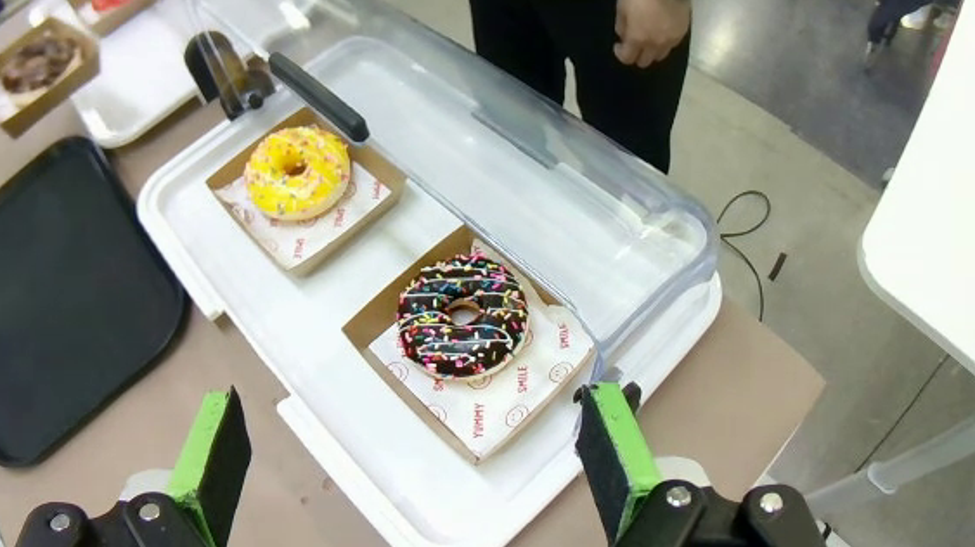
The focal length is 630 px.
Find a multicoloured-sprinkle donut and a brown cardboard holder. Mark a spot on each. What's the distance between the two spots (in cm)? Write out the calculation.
Multicoloured-sprinkle donut: pixel (449, 350), depth ≈ 40.8 cm
Brown cardboard holder: pixel (361, 224), depth ≈ 50.3 cm
Gap in the image plane ≈ 10.8 cm
Depth gap = 50.3 - 40.8 = 9.5 cm
Total distance = sqrt(gap in the image plane^2 + depth gap^2) = sqrt(10.8^2 + 9.5^2) = 14.4 cm
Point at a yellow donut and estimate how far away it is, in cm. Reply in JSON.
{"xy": [300, 168], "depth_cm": 53.3}
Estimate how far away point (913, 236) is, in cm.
43.9
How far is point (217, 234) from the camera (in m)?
0.525
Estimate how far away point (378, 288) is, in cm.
47.8
